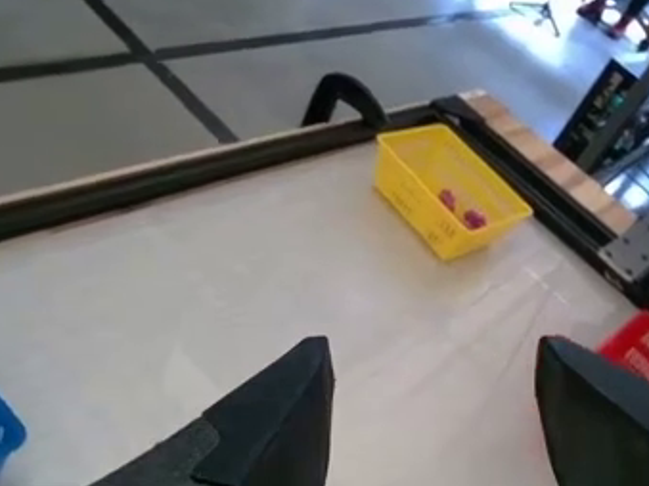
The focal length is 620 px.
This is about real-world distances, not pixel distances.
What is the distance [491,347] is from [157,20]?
2124 millimetres

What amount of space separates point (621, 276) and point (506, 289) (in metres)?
0.160

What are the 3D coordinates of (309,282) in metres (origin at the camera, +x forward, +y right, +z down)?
(0.552, -0.012, 0.035)

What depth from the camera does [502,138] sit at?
833mm

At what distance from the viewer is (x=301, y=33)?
266.5 centimetres

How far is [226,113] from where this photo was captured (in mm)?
2070

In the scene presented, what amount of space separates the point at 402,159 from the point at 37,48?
5.483ft

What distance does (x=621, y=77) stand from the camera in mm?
2429

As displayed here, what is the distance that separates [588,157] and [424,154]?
1777 millimetres

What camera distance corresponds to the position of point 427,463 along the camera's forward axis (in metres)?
0.462

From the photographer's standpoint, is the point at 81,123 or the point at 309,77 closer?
the point at 81,123

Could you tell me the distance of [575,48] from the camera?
12.721 ft

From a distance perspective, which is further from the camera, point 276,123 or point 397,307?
point 276,123

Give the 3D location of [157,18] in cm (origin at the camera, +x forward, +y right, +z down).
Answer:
(234.4, -60.3, -82.3)

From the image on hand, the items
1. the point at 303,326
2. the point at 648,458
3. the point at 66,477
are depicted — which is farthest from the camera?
the point at 303,326

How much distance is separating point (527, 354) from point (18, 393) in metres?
0.426

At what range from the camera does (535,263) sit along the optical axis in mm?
687

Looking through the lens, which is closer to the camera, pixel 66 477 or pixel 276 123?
pixel 66 477

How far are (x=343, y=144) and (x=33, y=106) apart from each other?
1.368 meters

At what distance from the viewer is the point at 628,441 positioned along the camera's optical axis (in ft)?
0.231

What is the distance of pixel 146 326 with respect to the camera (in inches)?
18.37

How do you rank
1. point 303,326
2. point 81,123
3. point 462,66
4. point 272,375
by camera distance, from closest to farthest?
point 272,375 → point 303,326 → point 81,123 → point 462,66

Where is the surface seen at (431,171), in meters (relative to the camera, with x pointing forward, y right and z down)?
(0.722, 0.127, -0.084)
